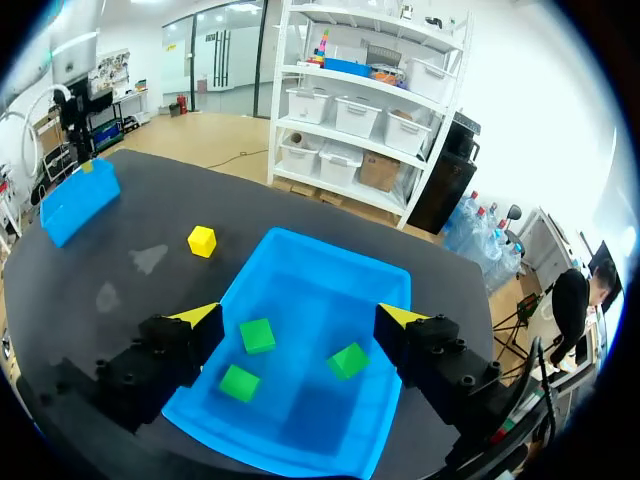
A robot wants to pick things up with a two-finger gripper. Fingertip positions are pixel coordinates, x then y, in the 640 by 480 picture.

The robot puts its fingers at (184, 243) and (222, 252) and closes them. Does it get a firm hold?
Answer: Yes

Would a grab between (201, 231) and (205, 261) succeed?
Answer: Yes

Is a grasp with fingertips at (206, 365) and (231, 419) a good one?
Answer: No

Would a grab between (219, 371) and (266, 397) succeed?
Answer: Yes

